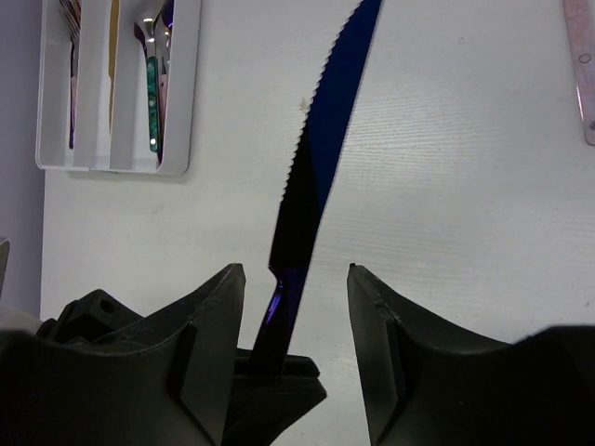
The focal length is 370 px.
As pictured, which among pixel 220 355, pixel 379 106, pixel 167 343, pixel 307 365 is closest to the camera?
pixel 167 343

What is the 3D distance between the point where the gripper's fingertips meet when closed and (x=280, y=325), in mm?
39

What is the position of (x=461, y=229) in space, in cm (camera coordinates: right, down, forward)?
(12.9, 0.7, 28.2)

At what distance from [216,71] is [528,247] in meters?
0.349

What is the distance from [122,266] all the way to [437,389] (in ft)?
1.659

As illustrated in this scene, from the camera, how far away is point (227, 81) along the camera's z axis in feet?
1.310

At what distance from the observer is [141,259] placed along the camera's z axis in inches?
18.44

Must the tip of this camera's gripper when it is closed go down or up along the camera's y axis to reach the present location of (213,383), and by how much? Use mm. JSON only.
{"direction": "down", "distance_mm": 23}

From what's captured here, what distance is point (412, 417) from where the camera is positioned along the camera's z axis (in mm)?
64

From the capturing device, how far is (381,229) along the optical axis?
1.029 ft

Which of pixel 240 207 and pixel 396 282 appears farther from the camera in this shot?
pixel 240 207

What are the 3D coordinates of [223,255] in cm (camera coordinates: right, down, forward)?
(-7.7, 3.7, 40.1)

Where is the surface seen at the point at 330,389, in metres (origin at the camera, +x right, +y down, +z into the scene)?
(0.033, 0.155, 0.336)

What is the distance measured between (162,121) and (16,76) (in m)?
0.355

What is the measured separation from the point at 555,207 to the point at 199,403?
0.269 meters

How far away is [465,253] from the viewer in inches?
11.04

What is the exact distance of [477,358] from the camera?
0.136ft

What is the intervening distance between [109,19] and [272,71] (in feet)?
0.962

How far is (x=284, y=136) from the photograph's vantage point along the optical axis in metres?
0.362

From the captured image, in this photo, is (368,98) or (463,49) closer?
(463,49)

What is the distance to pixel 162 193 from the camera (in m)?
0.450

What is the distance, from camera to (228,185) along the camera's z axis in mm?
398

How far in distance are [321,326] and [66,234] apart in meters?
0.440

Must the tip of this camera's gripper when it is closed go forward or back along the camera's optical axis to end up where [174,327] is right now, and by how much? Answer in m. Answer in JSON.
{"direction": "back", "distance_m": 0.067}

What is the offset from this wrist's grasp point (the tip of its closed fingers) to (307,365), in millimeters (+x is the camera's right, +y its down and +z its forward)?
(7, 57, 47)

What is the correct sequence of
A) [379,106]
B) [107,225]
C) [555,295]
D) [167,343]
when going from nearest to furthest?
[167,343] → [555,295] → [379,106] → [107,225]

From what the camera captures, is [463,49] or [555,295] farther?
[463,49]
